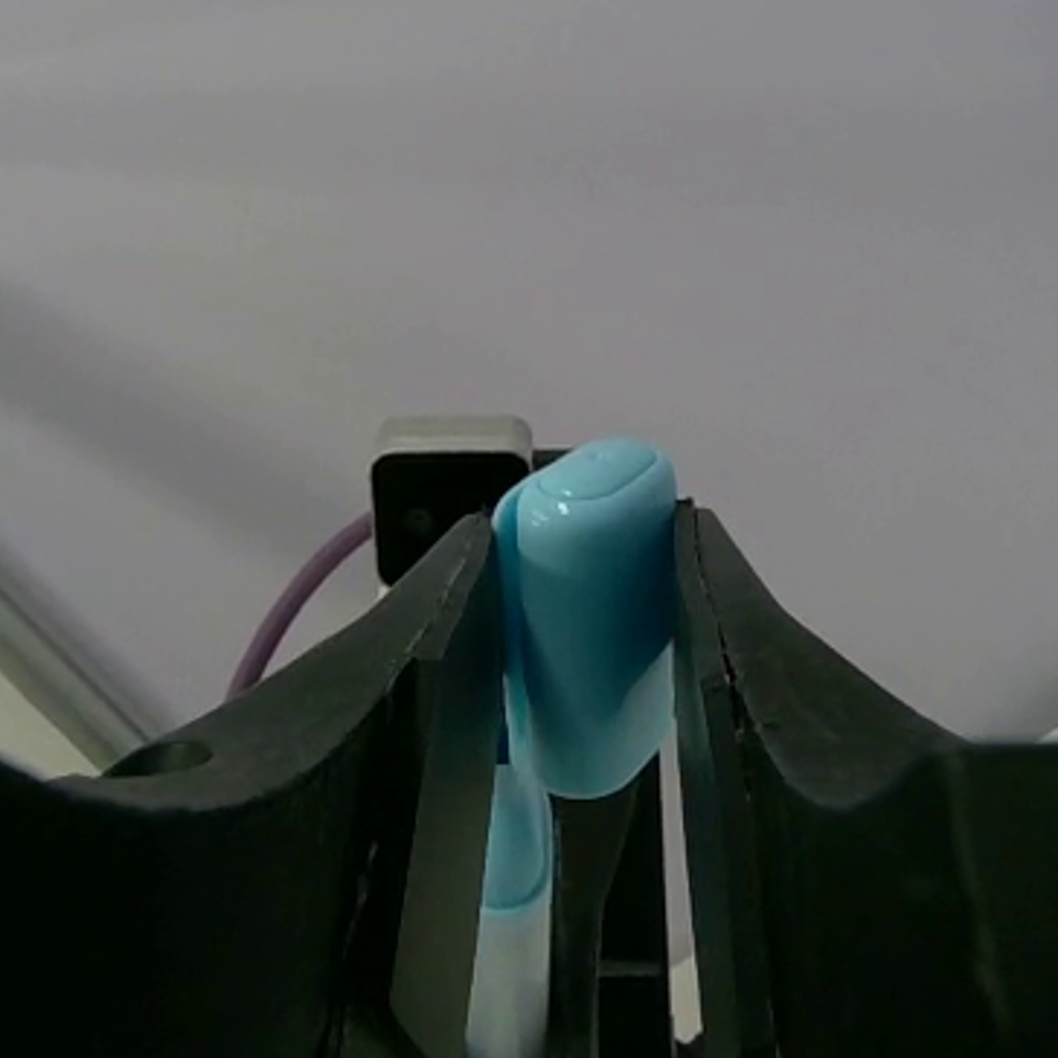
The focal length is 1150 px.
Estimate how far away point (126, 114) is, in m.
0.642
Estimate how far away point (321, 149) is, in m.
0.647
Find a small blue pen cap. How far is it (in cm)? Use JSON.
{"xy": [582, 533], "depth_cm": 13.2}
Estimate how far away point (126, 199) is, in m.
0.654
